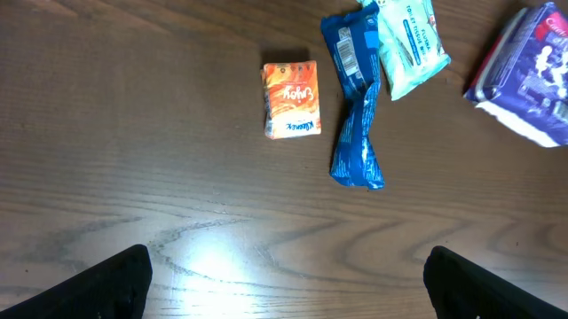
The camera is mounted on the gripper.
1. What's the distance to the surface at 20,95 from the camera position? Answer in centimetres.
25.0 centimetres
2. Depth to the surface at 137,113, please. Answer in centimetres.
27.6 centimetres
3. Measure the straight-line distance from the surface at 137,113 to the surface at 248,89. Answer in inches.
4.3 inches
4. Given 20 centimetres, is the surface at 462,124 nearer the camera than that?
no
